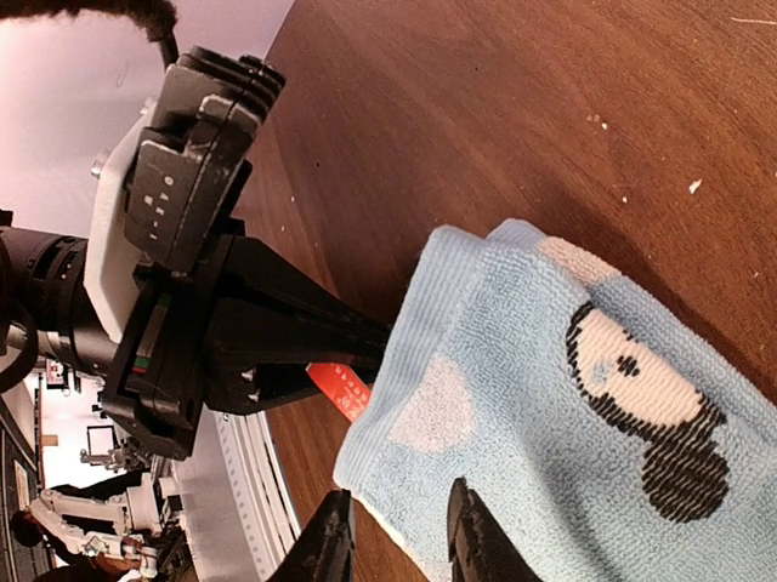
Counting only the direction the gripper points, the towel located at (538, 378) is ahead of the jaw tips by 2 cm.
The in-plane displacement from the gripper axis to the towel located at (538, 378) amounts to 4 cm right and 2 cm up.
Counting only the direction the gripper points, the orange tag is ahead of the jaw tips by 6 cm.
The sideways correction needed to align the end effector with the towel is 4 cm right.
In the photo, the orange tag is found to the left of the gripper.
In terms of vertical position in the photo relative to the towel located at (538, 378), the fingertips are further down.
